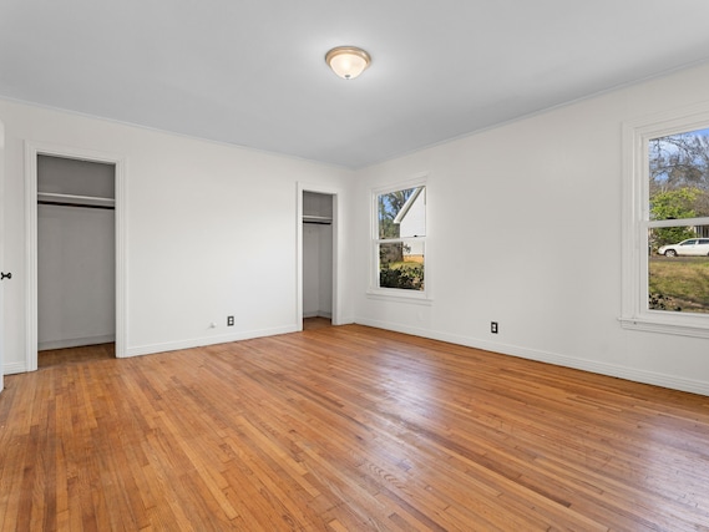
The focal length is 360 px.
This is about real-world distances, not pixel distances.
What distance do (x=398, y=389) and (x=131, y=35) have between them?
3.26 metres

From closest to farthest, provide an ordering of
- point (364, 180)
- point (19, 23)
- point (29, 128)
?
point (19, 23)
point (29, 128)
point (364, 180)

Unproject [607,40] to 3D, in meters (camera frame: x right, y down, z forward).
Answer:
(1.78, -1.59, 2.51)

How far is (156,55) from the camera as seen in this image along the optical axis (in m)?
2.81

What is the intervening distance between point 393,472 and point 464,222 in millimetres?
3356

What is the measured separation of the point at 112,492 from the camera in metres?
1.73

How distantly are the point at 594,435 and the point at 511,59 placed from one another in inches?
107

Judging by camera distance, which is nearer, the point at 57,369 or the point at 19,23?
the point at 19,23

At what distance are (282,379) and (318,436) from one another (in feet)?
3.91

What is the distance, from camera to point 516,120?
3.97 meters

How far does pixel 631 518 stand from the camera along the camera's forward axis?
1468 millimetres

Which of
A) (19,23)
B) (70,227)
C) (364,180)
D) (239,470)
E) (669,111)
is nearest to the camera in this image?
(239,470)

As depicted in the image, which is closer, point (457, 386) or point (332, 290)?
point (457, 386)

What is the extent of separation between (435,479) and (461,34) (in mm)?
2753

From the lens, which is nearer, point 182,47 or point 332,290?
point 182,47

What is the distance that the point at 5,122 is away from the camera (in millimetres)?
3627

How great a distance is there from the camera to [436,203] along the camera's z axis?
16.0 feet

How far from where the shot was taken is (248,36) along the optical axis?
2561mm

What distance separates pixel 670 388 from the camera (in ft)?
9.66

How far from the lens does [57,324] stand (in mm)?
4633

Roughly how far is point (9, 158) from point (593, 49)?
5222mm

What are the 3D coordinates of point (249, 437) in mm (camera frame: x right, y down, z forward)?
(-633, 1045, 2237)

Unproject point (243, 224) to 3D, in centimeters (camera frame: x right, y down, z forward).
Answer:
(-151, -56, 506)
